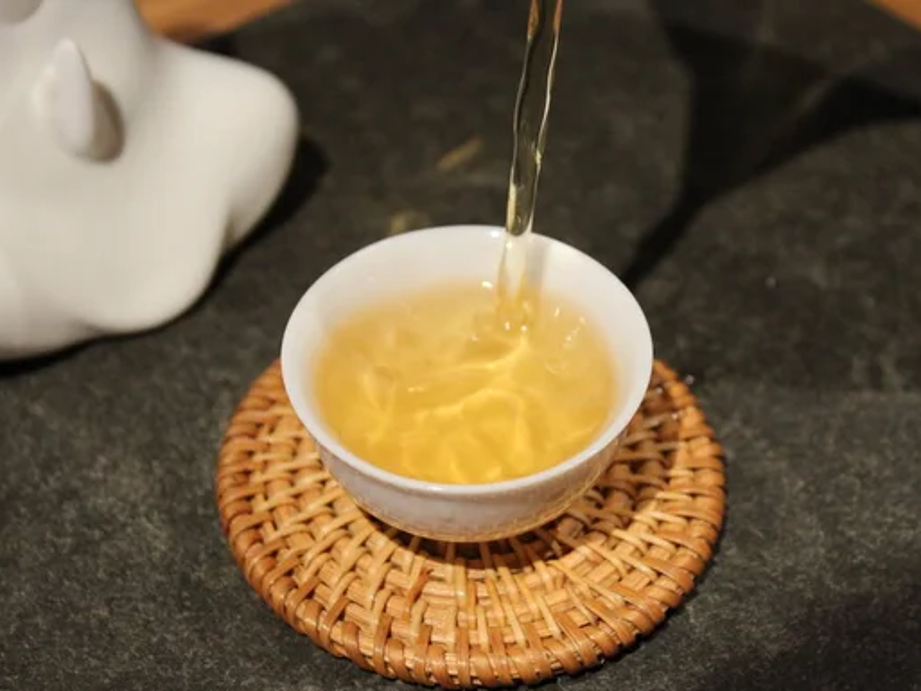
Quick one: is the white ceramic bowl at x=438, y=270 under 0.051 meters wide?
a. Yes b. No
b
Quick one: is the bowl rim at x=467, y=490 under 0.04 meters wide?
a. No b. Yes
a
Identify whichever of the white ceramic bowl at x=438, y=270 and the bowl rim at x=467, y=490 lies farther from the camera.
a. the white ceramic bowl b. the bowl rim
a
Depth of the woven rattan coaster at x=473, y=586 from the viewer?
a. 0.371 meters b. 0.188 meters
a
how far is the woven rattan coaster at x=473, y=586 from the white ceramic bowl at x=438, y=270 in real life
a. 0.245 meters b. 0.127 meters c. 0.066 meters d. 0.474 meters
c
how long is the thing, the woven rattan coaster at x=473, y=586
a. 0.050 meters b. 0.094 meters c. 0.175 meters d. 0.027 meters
b
